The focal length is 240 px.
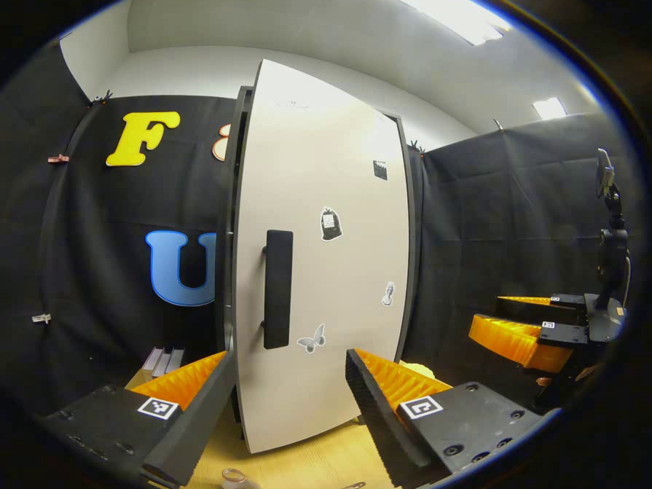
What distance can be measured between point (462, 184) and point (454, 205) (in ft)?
0.49

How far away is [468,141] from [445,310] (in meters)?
1.09

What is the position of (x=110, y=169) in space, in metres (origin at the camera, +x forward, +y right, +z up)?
(0.552, -0.799, 0.333)

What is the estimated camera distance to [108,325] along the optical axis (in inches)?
20.83

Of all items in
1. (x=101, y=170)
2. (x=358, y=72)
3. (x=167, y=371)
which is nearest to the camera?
(x=167, y=371)

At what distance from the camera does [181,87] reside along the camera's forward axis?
703mm

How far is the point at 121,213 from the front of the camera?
585 mm

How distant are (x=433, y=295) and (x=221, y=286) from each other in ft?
3.78

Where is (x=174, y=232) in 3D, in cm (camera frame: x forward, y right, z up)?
(68.5, -52.3, 5.0)

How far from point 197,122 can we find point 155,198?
42.1 cm

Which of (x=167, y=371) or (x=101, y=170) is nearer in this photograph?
(x=167, y=371)

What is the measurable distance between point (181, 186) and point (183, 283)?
0.40 metres

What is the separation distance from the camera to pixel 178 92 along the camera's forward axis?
69.7 cm

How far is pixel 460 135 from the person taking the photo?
155.0cm

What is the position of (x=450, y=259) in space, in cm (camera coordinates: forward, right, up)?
(113.5, 68.0, -8.8)

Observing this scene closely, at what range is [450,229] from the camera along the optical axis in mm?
1158

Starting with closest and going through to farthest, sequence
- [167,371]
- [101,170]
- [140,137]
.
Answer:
1. [167,371]
2. [101,170]
3. [140,137]

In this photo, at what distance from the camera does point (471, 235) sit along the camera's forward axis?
42.00 inches

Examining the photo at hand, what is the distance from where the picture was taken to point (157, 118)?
0.65 metres

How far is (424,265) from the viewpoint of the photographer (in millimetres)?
1240

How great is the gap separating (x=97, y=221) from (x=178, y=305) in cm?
48.1

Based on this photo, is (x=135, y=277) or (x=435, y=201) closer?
(x=135, y=277)
